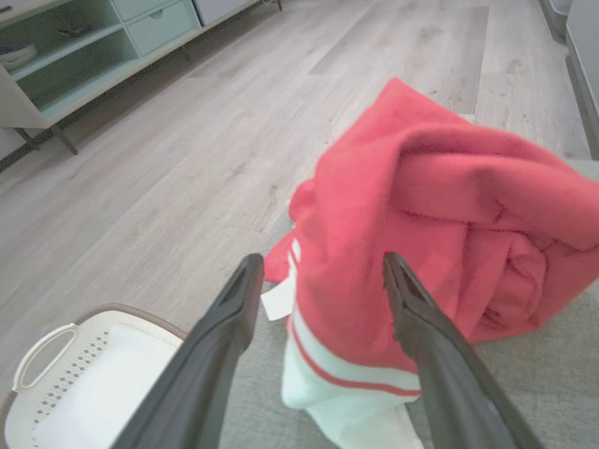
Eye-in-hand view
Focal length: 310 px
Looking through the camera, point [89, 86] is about 137.4 cm away.
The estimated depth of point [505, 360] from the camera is 13.7 cm.
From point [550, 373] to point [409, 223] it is 10.0 cm.
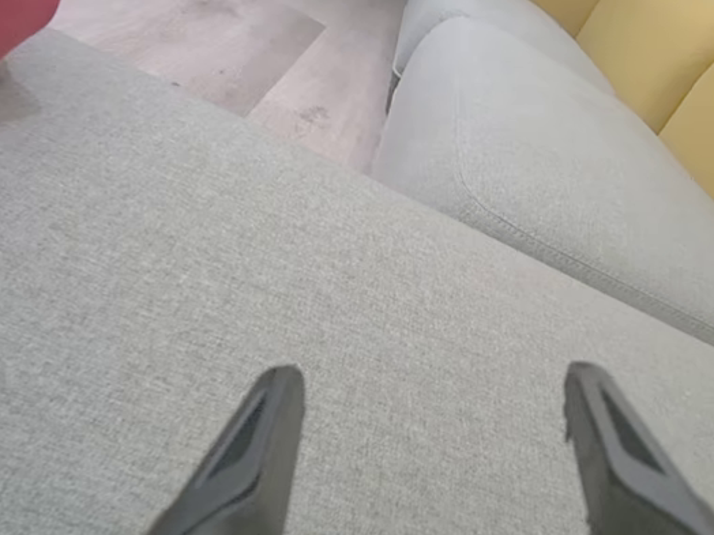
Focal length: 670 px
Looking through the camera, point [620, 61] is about 203.1 cm away.
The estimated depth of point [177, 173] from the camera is 32.8 cm.
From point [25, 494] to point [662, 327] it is 41.4 cm.
